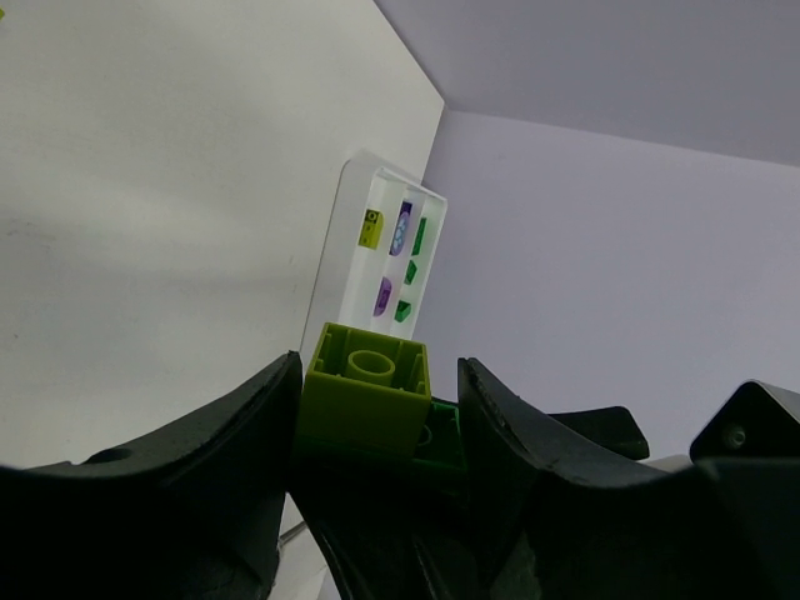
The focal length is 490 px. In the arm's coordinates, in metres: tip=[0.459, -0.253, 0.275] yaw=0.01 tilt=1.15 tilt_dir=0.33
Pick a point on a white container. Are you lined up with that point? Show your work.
White container: pixel (334, 293)
Spot straight below the gripper: (378, 361)
Error right in the picture ≈ 0.309 m (measured parallel to the ground, though from here the point appears left of the landing spot)
Error up in the picture ≈ -0.219 m (measured parallel to the ground, though from here the point appears above the landing spot)
Picture right, in the arm's axes = (cos(yaw), sin(yaw)) = (cos(0.01), sin(0.01)) = (1.000, 0.010)
Picture up, in the arm's axes = (-sin(yaw), cos(yaw)) = (-0.010, 1.000)
Move = error right × picture right + error up × picture up = 0.309 × (1.000, 0.010) + (-0.219) × (-0.010, 1.000) = (0.311, -0.216) m
Target = tip + move = (0.459, -0.253) + (0.311, -0.216) = (0.770, -0.469) m
Distance to move = √(0.311² + (-0.216)²) = 0.379 m
Lined up (within 0.02 m)? 0.379 ≥ 0.02, so no
